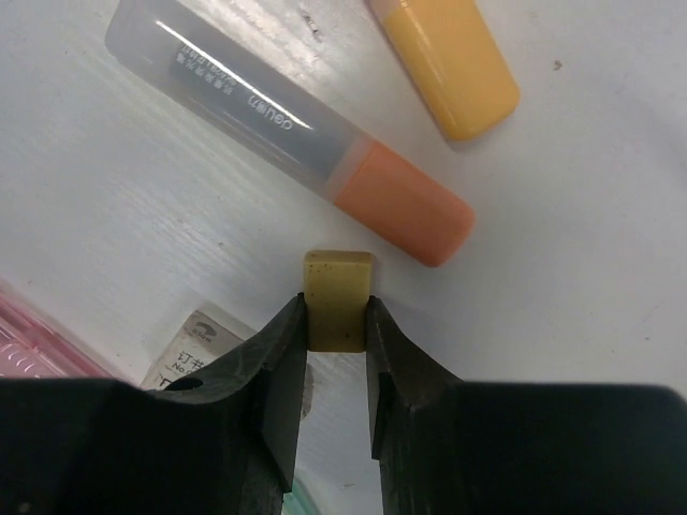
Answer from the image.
how far away is the small yellow eraser at pixel column 337, row 278 from the yellow-orange highlighter at pixel column 442, row 40
(Unit: meters)
0.075 m
Quick check: width of the small yellow eraser at pixel column 337, row 278? (Unit: meters)
0.020 m
checking depth order, the yellow-orange highlighter at pixel column 442, row 40 or the small yellow eraser at pixel column 337, row 278 nearer the camera?
the yellow-orange highlighter
The length of the small yellow eraser at pixel column 337, row 278 is what? (Unit: meters)
0.034 m
